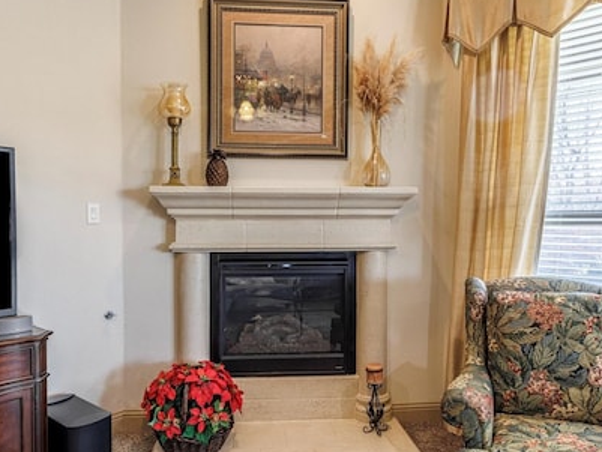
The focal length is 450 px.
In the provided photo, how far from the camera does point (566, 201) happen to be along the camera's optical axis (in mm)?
2587

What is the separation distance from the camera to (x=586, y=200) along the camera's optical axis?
2535 mm

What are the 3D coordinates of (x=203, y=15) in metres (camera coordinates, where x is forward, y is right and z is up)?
(2.76, -0.60, 1.29)

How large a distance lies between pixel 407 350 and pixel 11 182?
243 centimetres

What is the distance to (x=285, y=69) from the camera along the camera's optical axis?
2.81m

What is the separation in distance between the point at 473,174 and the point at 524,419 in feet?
4.44

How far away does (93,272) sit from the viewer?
259 centimetres

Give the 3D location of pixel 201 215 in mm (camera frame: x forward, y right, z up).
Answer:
(2672, -593, 62)

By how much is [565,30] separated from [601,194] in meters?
0.94

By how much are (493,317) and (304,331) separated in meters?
1.19

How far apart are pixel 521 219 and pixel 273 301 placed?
4.94ft

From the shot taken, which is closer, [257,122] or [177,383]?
[177,383]

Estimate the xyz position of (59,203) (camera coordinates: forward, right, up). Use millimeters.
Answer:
(2455, -1339, 124)

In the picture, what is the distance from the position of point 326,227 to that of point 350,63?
1.04 meters

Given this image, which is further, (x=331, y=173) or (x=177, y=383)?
(x=331, y=173)

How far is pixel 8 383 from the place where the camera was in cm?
185

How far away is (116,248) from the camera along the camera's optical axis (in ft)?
8.83

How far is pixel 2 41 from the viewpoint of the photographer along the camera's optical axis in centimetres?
225

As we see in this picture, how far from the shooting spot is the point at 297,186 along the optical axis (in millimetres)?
2809

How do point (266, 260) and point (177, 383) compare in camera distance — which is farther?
point (266, 260)

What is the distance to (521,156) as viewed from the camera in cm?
254
